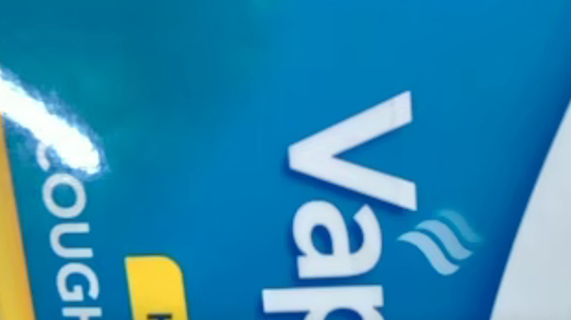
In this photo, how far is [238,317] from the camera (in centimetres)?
5.9

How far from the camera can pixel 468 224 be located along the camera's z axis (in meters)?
0.05

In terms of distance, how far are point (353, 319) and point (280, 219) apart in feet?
0.04

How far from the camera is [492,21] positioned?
0.162 feet

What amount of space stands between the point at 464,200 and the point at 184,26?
1.15 inches

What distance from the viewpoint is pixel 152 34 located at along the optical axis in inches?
2.11

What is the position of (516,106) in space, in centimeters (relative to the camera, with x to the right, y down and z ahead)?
(2.0, -0.5, 5.1)

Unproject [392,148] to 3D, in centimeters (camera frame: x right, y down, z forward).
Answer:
(1.0, -0.1, 5.3)

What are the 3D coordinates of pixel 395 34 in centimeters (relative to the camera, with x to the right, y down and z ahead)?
(1.0, -1.1, 5.1)

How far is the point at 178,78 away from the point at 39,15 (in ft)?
0.04

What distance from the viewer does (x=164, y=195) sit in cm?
5.7

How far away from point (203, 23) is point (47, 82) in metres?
0.01

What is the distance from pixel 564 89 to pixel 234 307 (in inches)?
1.42

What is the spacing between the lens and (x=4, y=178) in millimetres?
60

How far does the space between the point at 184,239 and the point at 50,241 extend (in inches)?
0.51

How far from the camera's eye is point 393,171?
0.05 meters

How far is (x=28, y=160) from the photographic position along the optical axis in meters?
0.06

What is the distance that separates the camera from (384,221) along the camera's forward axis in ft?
0.18
